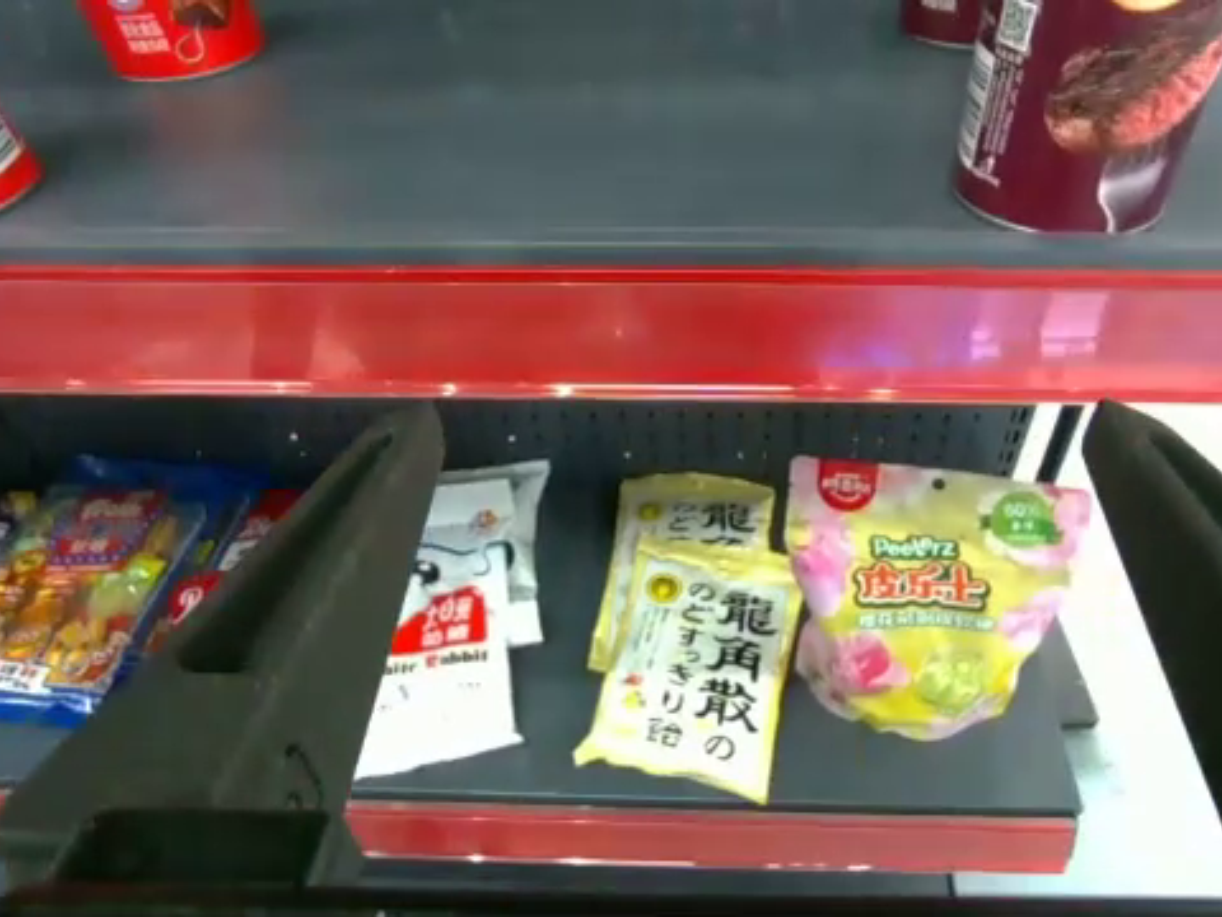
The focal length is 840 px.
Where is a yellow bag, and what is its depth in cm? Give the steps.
Location: (688, 704)
Opposite edges: (622, 647), (782, 681)
Size in pixels = √((782 - 622)² + (681 - 647)²) = 164 px
Actual size ≈ 11.8 cm
Distance from the camera = focal length · actual size / size in pixels = 840 · 11.8 / 164 = 60.4 cm
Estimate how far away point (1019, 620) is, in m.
0.526
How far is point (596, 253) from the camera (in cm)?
24.9
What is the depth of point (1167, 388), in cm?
25.6
